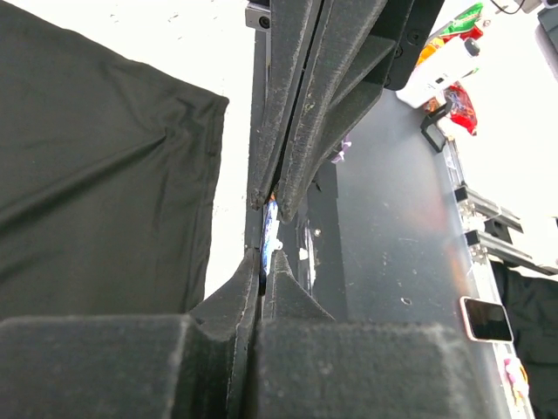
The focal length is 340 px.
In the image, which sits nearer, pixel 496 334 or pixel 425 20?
pixel 425 20

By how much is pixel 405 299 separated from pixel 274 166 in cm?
50.7

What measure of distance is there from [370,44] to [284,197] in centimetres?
6.9

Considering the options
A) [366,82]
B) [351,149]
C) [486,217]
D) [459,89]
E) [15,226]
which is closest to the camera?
[366,82]

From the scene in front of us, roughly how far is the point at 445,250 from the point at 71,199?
2.099ft

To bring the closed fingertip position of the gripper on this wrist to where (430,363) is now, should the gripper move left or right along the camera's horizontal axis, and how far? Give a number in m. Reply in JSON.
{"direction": "right", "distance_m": 0.020}

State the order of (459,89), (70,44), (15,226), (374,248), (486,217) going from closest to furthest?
(15,226) → (70,44) → (374,248) → (486,217) → (459,89)

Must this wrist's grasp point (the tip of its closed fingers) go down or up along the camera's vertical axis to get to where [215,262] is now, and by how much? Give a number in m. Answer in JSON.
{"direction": "down", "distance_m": 0.036}

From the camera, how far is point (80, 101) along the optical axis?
0.36 metres

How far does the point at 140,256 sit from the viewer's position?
1.100 feet

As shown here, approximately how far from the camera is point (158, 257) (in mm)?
344

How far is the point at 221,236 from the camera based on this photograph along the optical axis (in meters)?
0.40

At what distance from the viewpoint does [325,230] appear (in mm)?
501

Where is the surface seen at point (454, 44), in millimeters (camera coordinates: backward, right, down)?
(-717, 368, -359)

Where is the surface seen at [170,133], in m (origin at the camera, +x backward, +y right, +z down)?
(-0.407, -0.132, -0.095)

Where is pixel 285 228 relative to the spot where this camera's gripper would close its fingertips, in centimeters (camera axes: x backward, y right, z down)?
(-31.1, 1.2, 0.1)

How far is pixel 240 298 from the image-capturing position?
0.09 metres

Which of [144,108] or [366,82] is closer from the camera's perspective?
[366,82]

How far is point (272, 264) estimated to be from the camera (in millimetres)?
122

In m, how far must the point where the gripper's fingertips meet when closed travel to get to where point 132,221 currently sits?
0.24

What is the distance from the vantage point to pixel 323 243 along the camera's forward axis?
0.49 metres

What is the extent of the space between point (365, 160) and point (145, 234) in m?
0.43

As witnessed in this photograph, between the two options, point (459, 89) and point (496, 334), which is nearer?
point (496, 334)

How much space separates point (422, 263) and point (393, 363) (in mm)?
635

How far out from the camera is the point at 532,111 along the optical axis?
1279mm

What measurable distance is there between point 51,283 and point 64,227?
5.1cm

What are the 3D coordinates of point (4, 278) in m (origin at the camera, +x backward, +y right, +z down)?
(-0.268, -0.219, 0.052)
